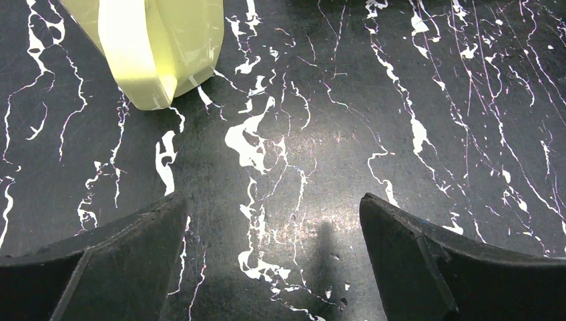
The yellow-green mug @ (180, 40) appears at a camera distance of 149 millimetres.
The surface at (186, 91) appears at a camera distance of 196 millimetres.
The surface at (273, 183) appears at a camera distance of 187 millimetres.
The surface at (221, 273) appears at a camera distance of 165 millimetres.
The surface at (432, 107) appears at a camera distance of 220 millimetres.
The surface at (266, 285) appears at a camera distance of 165 millimetres.
